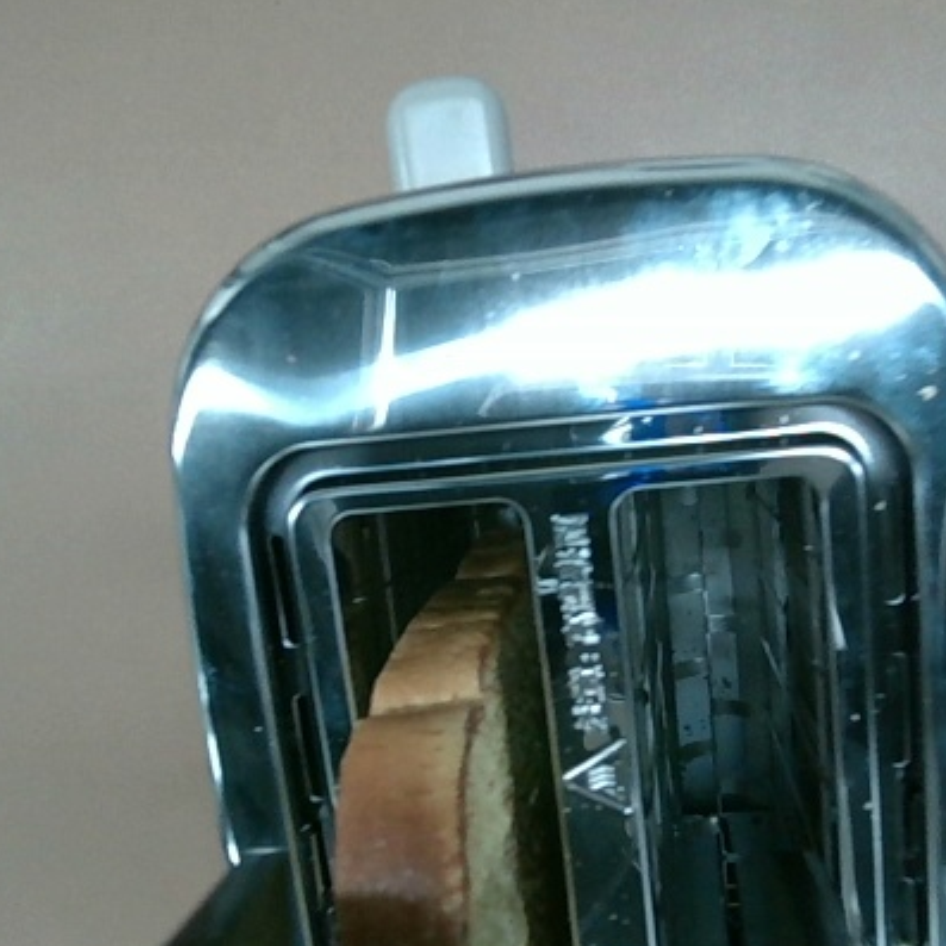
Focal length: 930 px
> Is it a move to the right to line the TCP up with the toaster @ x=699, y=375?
Yep
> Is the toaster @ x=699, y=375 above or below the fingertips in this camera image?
The toaster @ x=699, y=375 appears above the fingertips in the camera image.
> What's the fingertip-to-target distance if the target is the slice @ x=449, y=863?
Around 1.5 inches to the slice @ x=449, y=863.
